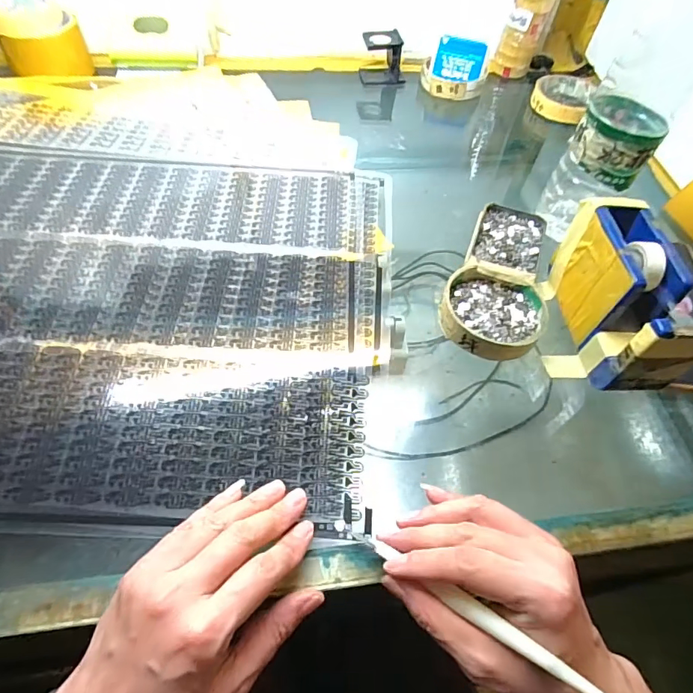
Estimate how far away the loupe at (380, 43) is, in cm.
59.0
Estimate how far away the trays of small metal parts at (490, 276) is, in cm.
39.4
